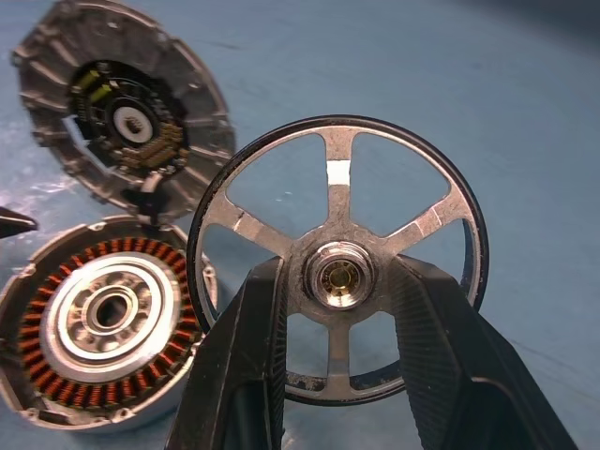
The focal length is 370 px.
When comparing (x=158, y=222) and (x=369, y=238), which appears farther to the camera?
(x=158, y=222)

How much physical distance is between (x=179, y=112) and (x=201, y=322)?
0.087m

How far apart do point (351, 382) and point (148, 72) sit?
13.1cm

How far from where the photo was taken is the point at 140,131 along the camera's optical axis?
0.161m

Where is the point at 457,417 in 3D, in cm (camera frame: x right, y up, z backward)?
(2.7, -3.3, -6.2)

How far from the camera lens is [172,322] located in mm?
168

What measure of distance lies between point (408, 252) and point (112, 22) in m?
0.175

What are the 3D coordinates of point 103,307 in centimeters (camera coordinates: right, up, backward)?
(-9.1, -3.9, -17.4)

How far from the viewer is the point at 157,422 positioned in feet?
0.561

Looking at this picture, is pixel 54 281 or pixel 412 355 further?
pixel 54 281

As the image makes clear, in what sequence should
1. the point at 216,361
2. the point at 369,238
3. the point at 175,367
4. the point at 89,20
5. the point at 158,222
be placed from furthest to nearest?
the point at 158,222 → the point at 175,367 → the point at 89,20 → the point at 369,238 → the point at 216,361

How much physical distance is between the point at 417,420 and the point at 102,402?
0.132 metres

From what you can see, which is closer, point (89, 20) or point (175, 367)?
point (89, 20)

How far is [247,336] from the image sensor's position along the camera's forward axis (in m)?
0.067

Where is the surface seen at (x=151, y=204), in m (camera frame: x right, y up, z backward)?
(-0.070, 0.010, -0.180)

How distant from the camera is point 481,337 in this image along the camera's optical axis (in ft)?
0.216

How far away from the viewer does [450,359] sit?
0.063 m

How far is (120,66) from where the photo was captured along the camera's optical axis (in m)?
0.143

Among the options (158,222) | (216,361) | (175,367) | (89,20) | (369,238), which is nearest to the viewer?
(216,361)

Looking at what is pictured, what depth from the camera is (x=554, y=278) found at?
0.221 metres

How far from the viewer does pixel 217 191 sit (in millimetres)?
98

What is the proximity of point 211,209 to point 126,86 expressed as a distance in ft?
0.280

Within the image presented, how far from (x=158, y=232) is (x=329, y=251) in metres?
0.120
